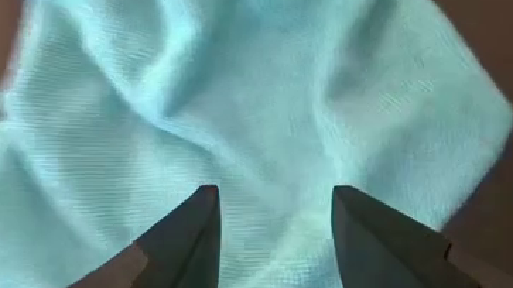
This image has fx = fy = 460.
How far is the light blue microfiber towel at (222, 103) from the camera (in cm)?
17.1
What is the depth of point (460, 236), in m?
0.17
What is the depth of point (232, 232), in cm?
16.8
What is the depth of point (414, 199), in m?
0.16
